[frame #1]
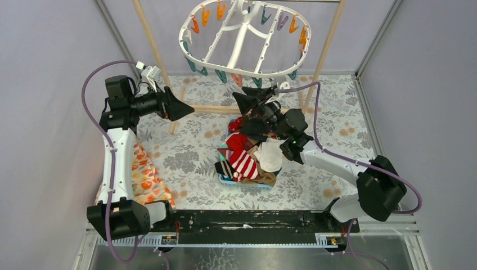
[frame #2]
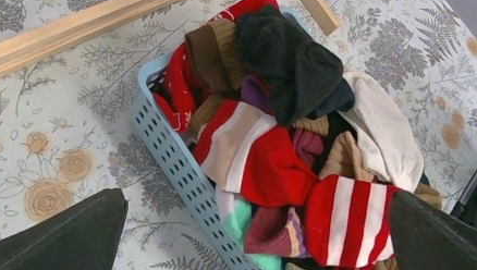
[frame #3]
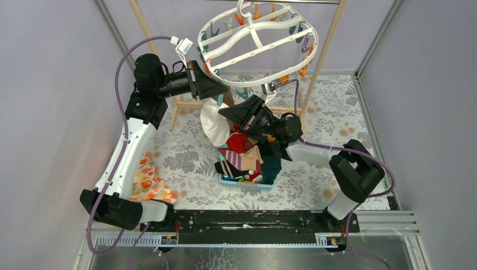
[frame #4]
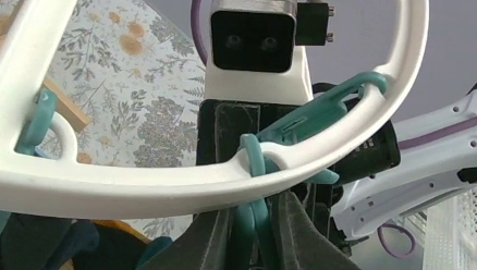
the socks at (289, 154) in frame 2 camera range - 386 millimetres
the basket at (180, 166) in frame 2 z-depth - 435 millimetres
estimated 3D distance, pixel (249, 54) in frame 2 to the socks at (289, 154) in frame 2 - 93 millimetres
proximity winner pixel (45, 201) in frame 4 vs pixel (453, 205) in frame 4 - pixel (45, 201) in frame 4
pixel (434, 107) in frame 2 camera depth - 698 millimetres
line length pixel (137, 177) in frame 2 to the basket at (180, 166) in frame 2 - 55 millimetres
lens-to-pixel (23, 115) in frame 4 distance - 101 millimetres
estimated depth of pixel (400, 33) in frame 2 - 725 millimetres
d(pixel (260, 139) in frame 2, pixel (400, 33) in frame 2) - 450 millimetres
